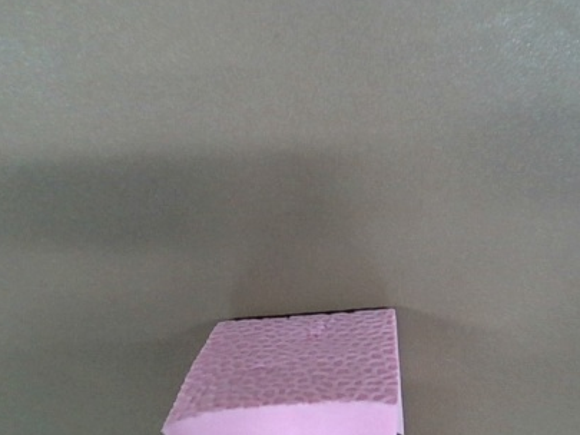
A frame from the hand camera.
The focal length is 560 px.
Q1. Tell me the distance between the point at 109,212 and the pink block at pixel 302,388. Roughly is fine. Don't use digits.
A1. ten centimetres

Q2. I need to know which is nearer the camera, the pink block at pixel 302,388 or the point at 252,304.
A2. the pink block at pixel 302,388

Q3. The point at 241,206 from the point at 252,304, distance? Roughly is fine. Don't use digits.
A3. three centimetres

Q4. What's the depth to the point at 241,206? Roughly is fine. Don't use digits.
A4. nineteen centimetres

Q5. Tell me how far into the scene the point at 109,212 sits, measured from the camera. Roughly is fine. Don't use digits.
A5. nineteen centimetres

